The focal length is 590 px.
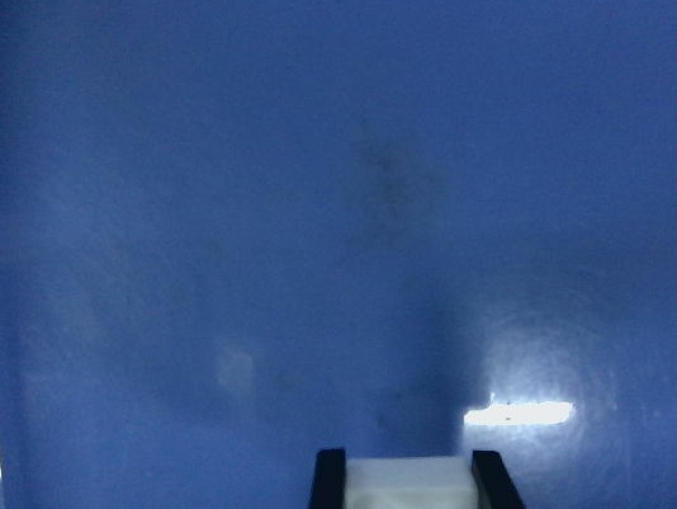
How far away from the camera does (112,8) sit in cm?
15.6

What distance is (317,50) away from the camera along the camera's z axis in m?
0.16

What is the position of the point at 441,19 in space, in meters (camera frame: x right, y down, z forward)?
(0.027, -0.062, 0.157)

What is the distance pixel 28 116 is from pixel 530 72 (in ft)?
0.44

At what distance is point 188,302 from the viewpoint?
0.17 m

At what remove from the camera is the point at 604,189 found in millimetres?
162

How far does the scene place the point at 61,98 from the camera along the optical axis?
15.8 centimetres

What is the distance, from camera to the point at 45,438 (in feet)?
0.56

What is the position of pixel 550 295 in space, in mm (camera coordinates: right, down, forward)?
(61, 12, 165)

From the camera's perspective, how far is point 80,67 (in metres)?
0.16

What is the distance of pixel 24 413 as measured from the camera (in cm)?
16.8

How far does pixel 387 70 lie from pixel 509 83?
0.03 metres

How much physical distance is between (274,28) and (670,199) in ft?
0.39

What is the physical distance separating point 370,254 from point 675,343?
9.3 cm

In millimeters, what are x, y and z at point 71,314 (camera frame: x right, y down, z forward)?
(-73, 16, 165)

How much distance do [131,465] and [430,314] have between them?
0.10 metres

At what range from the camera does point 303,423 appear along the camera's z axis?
0.17 metres

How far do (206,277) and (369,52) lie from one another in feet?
0.25
